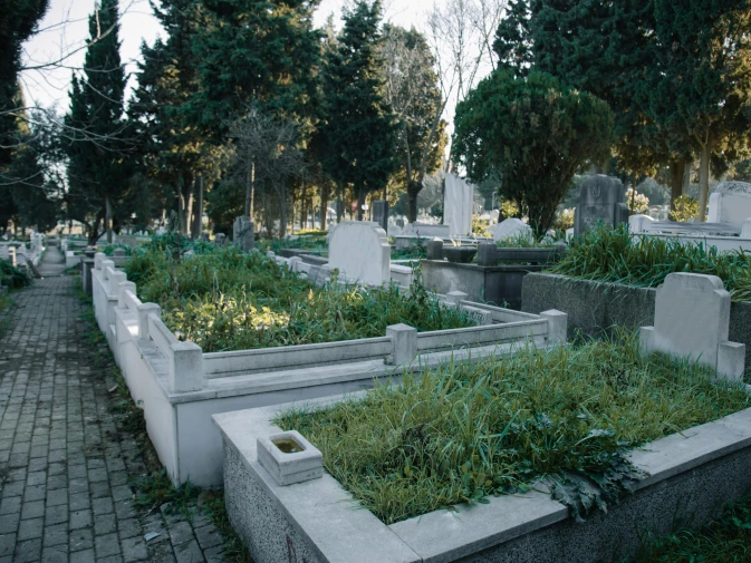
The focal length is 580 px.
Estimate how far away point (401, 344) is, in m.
4.53
